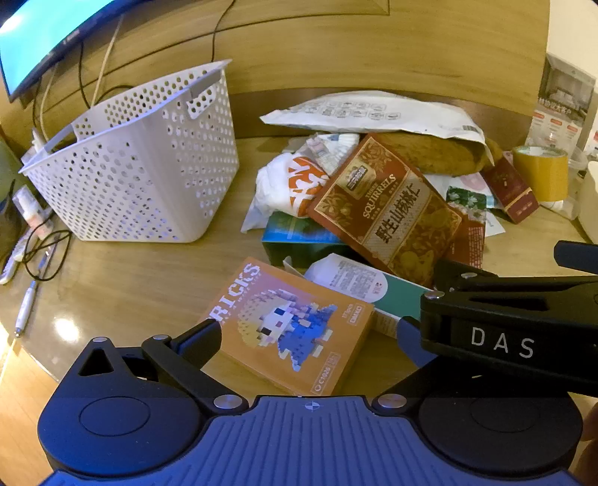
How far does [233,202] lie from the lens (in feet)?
1.156

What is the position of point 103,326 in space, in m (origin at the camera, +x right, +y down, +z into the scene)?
(-0.239, 0.086, 0.254)

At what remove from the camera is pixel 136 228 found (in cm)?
29.4

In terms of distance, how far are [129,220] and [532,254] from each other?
47.8cm

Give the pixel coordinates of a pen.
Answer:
(26,306)

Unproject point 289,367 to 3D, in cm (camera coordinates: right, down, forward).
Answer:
(-1.1, 7.5, 17.3)

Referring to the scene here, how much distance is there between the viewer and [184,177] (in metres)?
0.251

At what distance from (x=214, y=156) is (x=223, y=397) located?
0.989ft

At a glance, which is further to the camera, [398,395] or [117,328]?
[117,328]

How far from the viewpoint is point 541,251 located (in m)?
0.248

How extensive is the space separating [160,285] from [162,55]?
39.4 cm

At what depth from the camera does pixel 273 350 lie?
18.2 cm

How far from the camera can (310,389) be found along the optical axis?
0.534 feet

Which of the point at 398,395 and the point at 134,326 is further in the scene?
the point at 134,326

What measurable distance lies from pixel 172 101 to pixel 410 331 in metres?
0.246

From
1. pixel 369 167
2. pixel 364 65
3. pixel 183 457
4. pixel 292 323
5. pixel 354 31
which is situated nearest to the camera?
pixel 183 457

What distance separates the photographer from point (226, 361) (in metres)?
0.220

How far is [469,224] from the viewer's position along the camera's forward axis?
260 millimetres

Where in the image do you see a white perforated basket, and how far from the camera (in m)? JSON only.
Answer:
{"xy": [142, 156], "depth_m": 0.202}
